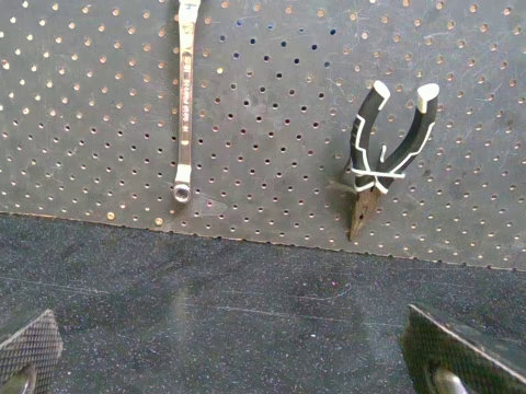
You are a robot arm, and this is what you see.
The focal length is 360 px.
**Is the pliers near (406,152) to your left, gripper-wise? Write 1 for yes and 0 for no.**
0

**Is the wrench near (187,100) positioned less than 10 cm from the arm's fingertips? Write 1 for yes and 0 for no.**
0

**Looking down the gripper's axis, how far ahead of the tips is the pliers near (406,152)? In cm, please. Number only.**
20.8

